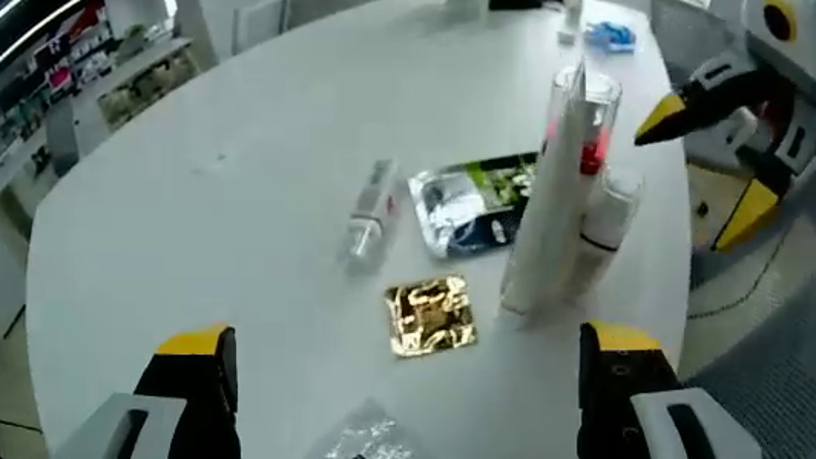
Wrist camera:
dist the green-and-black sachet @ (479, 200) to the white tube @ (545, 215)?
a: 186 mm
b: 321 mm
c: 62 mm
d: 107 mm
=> a
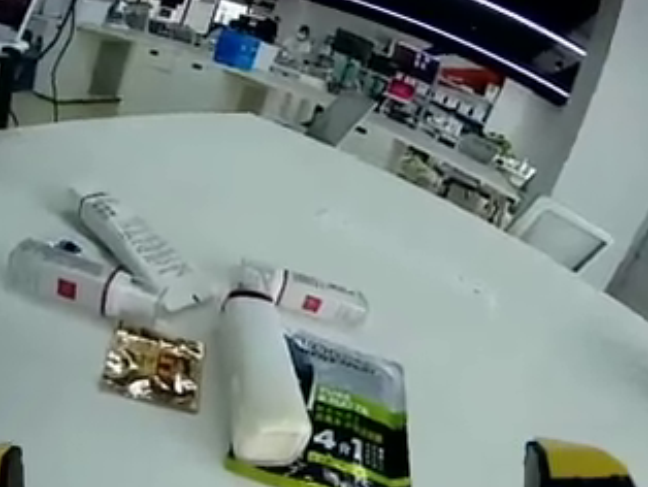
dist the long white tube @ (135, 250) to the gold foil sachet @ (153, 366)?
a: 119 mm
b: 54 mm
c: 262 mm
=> a
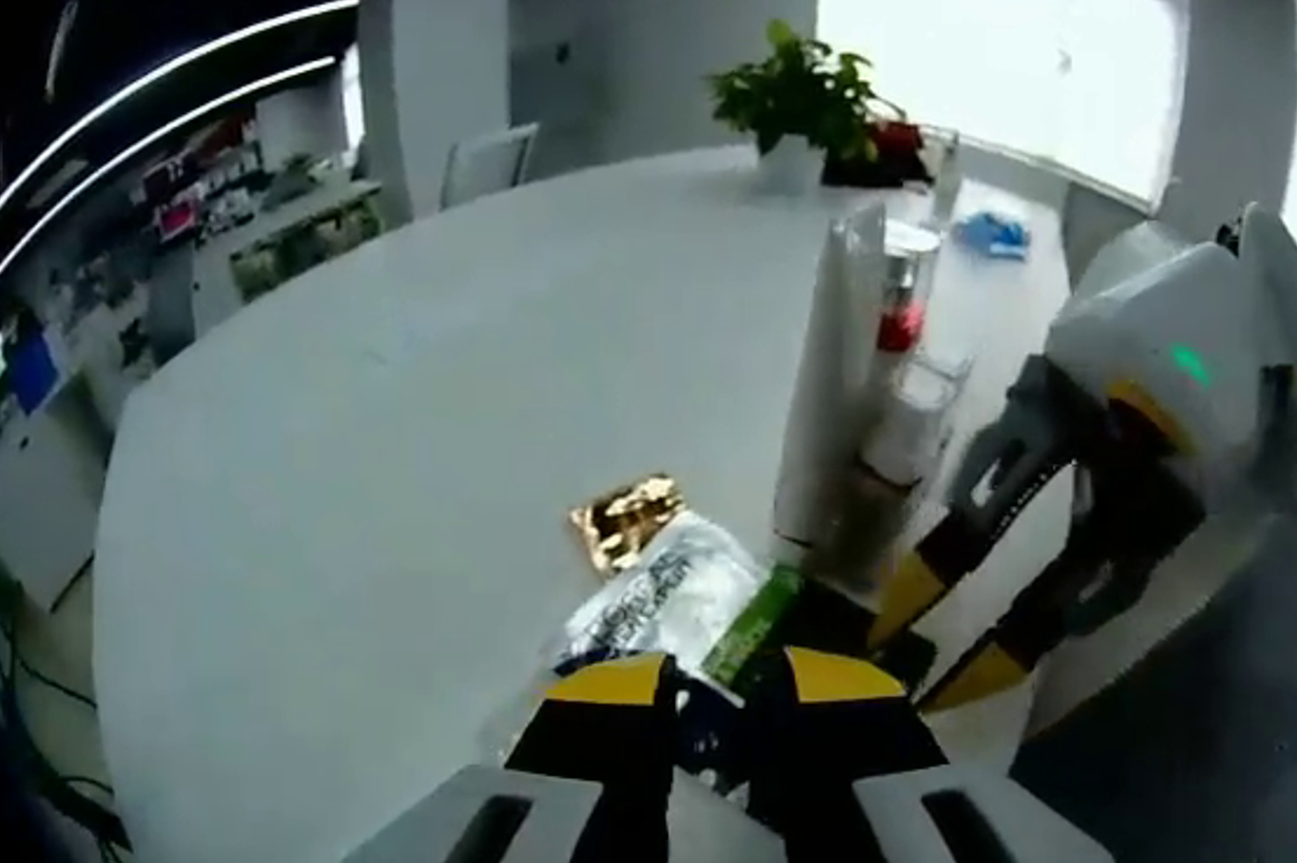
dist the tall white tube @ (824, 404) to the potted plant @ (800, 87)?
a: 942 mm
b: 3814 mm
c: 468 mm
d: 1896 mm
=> a
